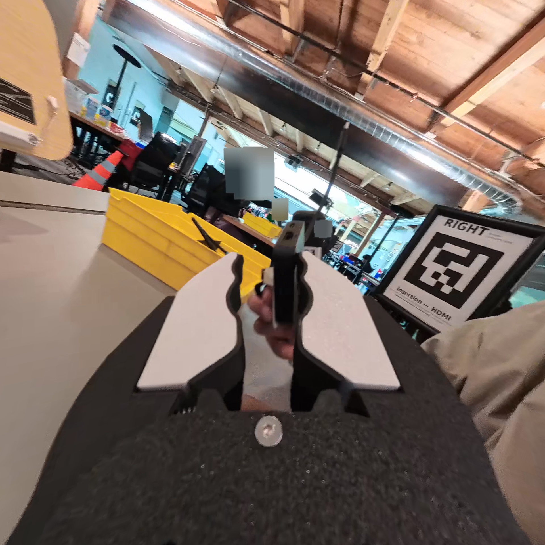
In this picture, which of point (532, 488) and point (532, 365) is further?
point (532, 365)

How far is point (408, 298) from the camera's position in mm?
626

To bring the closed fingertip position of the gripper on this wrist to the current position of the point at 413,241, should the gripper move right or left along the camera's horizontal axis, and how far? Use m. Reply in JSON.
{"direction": "right", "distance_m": 0.405}

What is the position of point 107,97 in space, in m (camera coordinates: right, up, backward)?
(-3.502, 3.707, -4.843)

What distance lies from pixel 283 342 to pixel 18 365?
226 mm

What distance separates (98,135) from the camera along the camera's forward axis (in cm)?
258.4

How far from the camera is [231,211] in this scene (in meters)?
2.18

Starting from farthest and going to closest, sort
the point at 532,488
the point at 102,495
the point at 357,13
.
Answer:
1. the point at 357,13
2. the point at 532,488
3. the point at 102,495

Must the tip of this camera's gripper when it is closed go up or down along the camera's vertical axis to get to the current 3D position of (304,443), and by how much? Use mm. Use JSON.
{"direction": "down", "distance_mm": 45}

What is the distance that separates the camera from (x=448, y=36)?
8.102ft

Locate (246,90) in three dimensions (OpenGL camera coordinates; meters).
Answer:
(-0.454, 3.188, -3.997)

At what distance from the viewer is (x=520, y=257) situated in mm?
477

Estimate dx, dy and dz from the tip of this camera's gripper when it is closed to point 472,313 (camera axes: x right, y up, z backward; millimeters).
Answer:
(452, -102, -372)

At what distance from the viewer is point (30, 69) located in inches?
12.27

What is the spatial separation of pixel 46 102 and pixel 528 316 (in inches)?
28.37

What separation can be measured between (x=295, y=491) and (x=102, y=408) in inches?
1.93

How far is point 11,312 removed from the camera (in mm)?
216

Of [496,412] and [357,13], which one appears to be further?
[357,13]

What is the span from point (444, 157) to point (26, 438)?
441.2cm

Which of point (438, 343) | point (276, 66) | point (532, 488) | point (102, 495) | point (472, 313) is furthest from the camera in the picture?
point (276, 66)

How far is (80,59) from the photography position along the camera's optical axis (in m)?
4.22

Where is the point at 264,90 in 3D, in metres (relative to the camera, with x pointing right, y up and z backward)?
(-0.143, 3.094, -3.897)

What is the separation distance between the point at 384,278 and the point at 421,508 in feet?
2.38

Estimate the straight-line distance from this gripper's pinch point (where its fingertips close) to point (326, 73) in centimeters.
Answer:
451.3

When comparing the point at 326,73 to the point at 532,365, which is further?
the point at 326,73

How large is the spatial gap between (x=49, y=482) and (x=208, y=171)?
2.48 metres

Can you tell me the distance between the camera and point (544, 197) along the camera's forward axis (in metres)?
3.43
